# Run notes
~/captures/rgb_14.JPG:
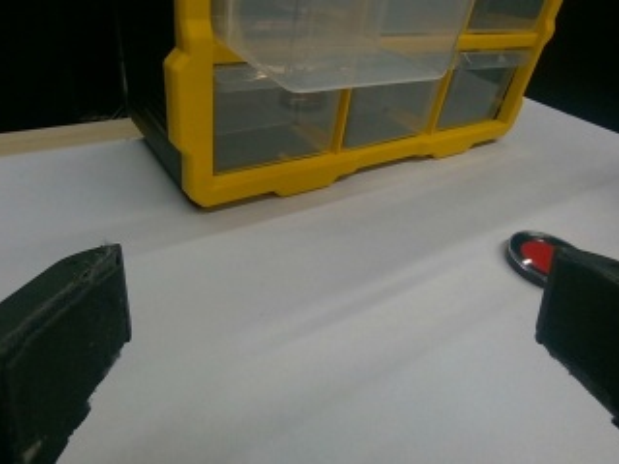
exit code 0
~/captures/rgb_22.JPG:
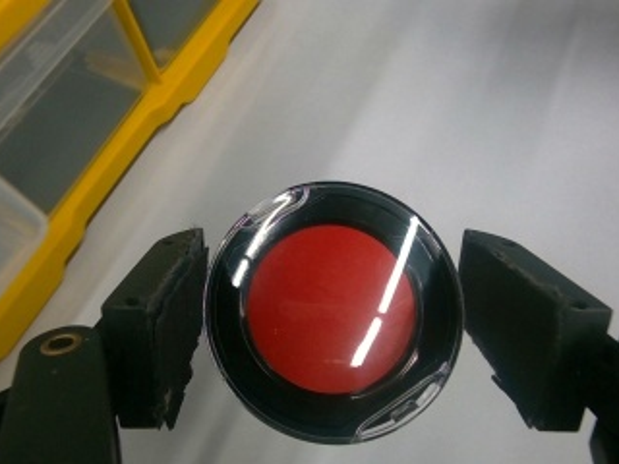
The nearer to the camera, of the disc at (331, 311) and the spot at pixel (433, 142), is the disc at (331, 311).
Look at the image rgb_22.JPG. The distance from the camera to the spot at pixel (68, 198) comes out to 23.2 centimeters.
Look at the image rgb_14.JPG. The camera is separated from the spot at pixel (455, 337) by 25.5 centimeters.
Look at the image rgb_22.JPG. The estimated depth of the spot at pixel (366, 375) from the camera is 8.0 centimeters.
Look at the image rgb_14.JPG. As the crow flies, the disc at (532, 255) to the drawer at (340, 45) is 21.4 centimeters.
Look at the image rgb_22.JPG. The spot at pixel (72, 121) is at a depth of 22.2 centimeters.
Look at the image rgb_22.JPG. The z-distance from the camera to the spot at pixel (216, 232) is 24.9 centimeters.
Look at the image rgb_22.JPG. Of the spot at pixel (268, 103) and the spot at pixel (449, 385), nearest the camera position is the spot at pixel (449, 385).
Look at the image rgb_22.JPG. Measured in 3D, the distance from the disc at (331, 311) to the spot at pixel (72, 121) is 20.7 centimeters.
